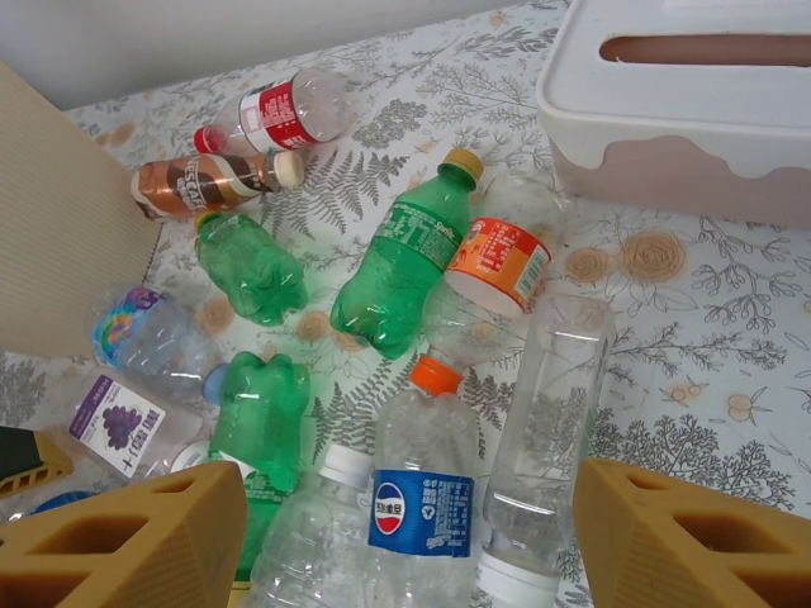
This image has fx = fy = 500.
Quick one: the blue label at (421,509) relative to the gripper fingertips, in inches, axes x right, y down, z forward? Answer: (0.3, 2.9, 6.6)
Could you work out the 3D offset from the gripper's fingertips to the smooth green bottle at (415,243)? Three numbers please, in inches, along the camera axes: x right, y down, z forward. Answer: (0.2, -2.9, 9.4)
